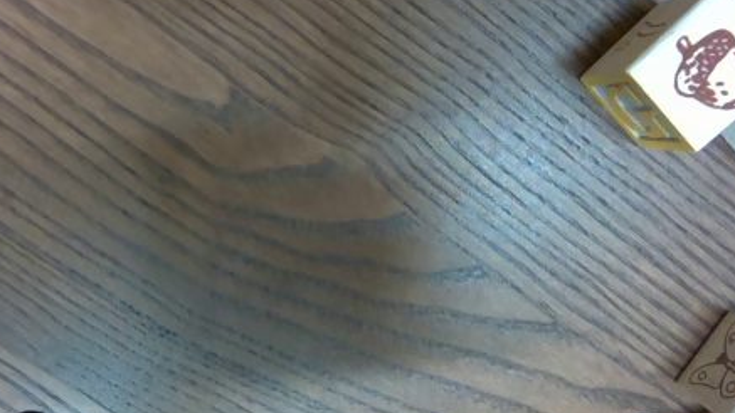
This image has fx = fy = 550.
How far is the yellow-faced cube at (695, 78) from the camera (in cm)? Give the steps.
Physical span ≈ 3.7 cm
Endpoints: (642, 18), (732, 120)
Span in pixels = sqrt((732 - 642)^2 + (120 - 18)^2) = 136 px
Depth = focal length * physical span / span in pixels = 550 * 3.7 / 136 = 15.0 cm
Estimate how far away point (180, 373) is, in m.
0.195
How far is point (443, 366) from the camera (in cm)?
19.2
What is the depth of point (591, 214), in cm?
17.8
